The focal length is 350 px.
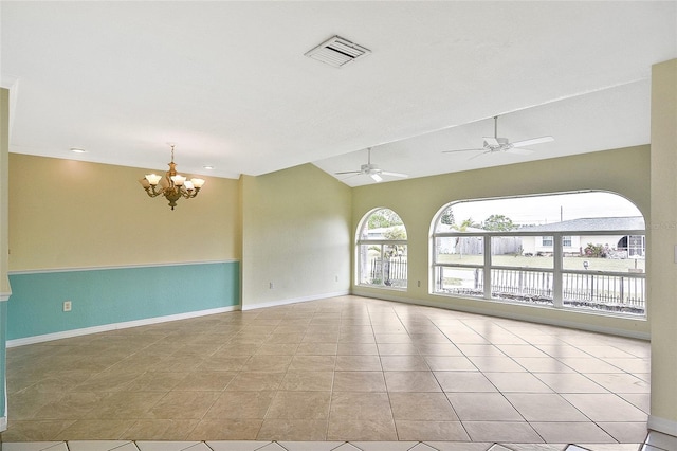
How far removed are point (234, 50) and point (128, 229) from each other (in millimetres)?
4166

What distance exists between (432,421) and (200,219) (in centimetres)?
490

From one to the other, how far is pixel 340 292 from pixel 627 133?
592 centimetres

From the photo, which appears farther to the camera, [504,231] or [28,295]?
[504,231]

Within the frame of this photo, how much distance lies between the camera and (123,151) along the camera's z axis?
189 inches

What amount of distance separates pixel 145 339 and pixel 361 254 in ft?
16.4

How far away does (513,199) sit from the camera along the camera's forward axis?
20.4 feet

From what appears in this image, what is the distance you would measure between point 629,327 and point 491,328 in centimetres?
178

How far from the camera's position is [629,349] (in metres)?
4.30

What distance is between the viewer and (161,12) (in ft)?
6.04

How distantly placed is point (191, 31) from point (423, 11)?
4.25 ft

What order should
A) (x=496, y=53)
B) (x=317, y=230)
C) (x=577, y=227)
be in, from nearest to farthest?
1. (x=496, y=53)
2. (x=577, y=227)
3. (x=317, y=230)

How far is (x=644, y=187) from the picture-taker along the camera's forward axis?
4723 mm

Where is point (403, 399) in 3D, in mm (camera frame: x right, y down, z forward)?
(555, 1485, 3008)

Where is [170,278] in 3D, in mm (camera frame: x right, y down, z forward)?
(-2735, 871, 5750)

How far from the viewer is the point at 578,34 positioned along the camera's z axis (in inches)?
81.7

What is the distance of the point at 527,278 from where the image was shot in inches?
239

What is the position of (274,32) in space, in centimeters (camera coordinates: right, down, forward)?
(-37, -111, 203)

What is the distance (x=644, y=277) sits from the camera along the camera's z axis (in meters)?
4.88

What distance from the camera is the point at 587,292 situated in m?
5.46

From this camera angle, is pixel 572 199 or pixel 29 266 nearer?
pixel 29 266

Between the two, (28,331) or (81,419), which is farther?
(28,331)

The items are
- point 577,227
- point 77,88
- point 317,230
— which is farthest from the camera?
point 317,230
